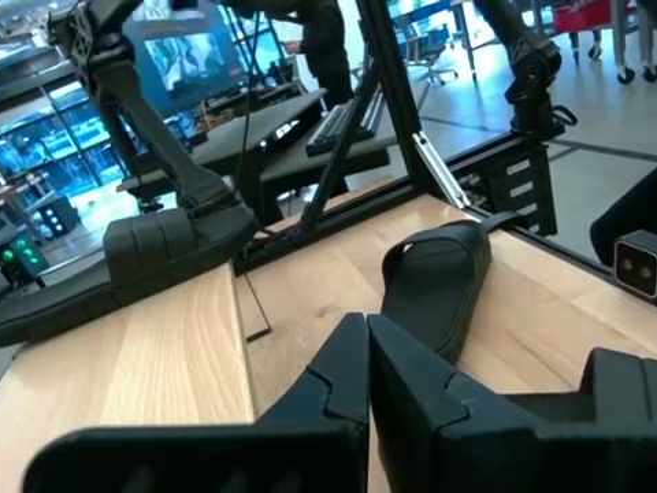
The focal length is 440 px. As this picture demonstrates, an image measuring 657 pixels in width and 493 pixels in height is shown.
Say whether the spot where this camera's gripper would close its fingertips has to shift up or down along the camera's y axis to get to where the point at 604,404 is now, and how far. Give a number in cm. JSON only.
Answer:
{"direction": "down", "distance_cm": 7.0}

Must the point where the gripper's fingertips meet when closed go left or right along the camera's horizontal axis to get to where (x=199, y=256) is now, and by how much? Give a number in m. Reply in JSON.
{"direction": "left", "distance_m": 0.133}

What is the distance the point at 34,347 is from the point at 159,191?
75.3 centimetres

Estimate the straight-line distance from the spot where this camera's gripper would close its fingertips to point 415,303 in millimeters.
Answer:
377

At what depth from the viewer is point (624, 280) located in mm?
406

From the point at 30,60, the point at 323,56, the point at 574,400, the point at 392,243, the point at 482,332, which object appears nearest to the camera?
the point at 574,400

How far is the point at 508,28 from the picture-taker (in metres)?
0.716

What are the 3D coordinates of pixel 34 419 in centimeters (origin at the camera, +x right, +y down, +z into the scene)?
(-20.0, 11.8, 29.5)

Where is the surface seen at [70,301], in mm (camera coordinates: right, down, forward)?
(-240, 52, 406)

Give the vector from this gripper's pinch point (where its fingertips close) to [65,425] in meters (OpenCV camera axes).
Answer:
(-0.177, 0.094, 0.167)

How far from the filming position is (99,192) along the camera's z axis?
4.708 m

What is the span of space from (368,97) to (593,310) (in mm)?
486

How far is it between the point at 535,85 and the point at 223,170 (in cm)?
66.2

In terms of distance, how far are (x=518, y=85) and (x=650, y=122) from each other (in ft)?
8.515

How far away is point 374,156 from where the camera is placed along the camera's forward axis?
95.3 cm

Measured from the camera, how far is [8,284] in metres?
3.913

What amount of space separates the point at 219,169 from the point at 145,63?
12.48 inches

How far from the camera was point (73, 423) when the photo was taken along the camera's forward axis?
0.901 ft

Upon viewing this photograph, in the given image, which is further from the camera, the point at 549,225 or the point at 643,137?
the point at 643,137

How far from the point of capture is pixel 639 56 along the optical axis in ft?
11.778

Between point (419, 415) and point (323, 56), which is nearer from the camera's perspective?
point (419, 415)

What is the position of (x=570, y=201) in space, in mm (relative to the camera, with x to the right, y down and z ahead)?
(1206, -222, 2221)

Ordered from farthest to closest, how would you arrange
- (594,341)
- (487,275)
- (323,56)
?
(323,56), (487,275), (594,341)

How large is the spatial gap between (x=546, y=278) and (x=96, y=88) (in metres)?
0.666

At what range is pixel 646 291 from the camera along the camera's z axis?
0.386m

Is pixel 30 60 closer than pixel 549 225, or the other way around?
pixel 549 225

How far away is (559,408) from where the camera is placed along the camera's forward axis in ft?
0.954
